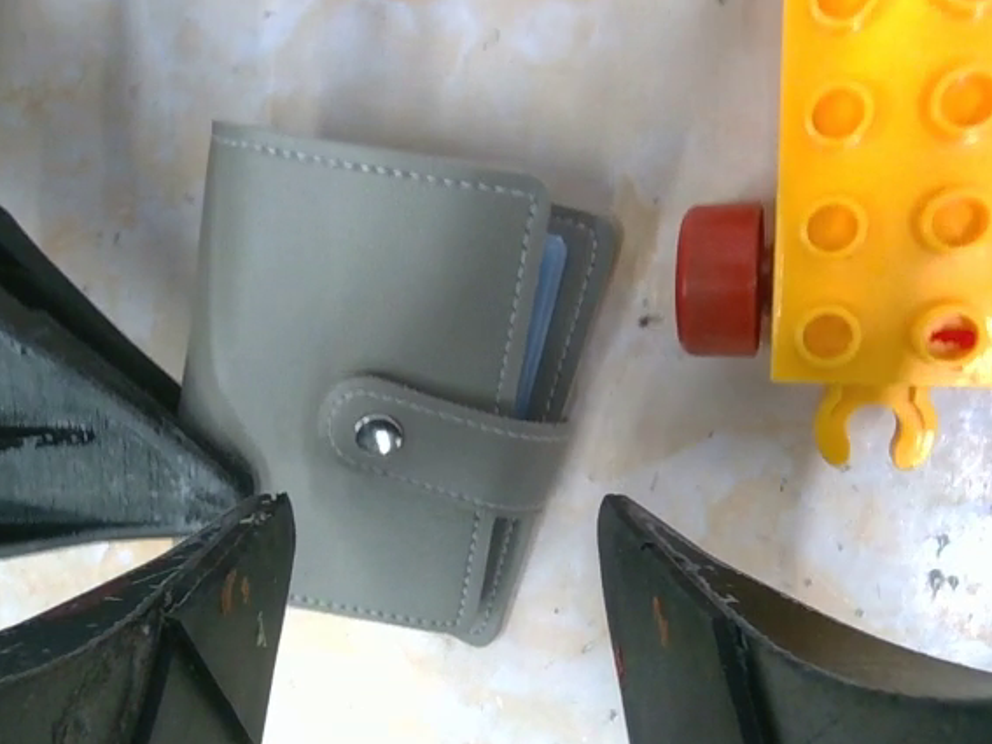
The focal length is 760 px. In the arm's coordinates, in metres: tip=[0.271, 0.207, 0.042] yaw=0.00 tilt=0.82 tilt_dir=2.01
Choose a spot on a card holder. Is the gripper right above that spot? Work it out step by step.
Card holder: at (363, 331)
Where the gripper would land: (445, 506)
Gap right in the image: about -0.014 m
Gap up in the image: about 0.035 m
Image right, in the arm's axes = (cos(yaw), sin(yaw)) = (cos(0.00), sin(0.00)) = (1.000, 0.000)
Image up, in the arm's axes = (-sin(yaw), cos(yaw)) = (0.000, 1.000)
Move = gap right * image right + gap up * image up = -0.014 * (1.000, 0.000) + 0.035 * (0.000, 1.000) = (-0.014, 0.035) m
Goal = tip + move = (0.271, 0.207) + (-0.014, 0.035) = (0.257, 0.242) m
Distance to move = sqrt((-0.014)^2 + 0.035^2) = 0.038 m
Lined up (within 0.02 m)? 0.038 >= 0.02, so no
